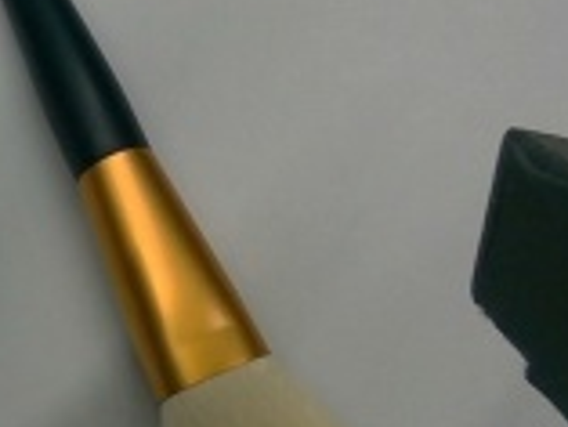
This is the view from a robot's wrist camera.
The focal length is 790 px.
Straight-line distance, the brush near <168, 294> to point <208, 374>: 16mm.
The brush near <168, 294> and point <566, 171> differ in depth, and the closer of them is point <566, 171>.
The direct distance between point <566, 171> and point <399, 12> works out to 120mm.
